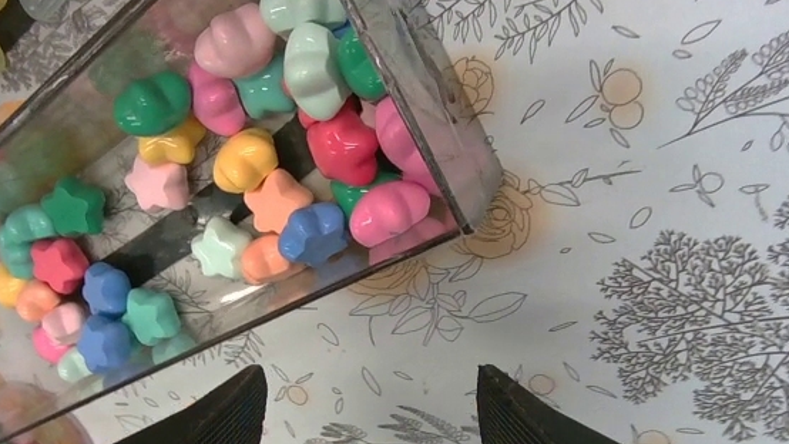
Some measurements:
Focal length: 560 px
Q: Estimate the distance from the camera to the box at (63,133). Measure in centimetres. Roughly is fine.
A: 17 cm
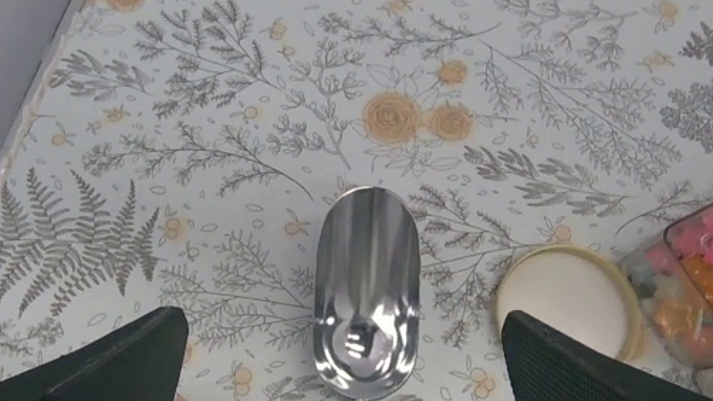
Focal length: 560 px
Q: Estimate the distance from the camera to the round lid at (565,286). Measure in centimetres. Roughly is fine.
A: 35 cm
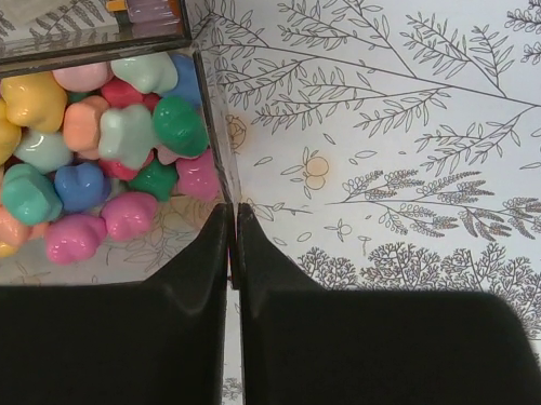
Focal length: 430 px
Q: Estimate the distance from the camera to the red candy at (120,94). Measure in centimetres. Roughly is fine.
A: 15 cm
